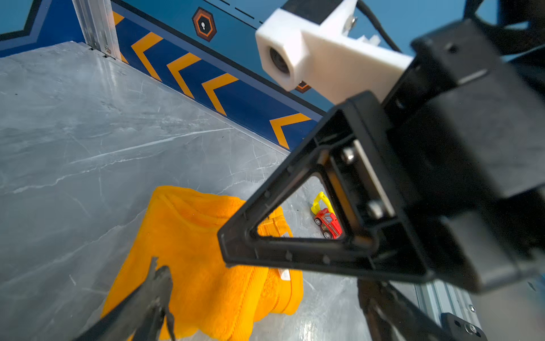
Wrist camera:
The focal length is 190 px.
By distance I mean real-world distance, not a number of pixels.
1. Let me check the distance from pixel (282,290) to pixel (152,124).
About 28.7cm.
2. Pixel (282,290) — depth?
About 19.0cm.
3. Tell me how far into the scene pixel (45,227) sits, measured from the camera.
About 18.7cm.
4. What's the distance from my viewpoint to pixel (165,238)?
About 17.2cm.
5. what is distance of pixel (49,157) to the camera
About 22.4cm.
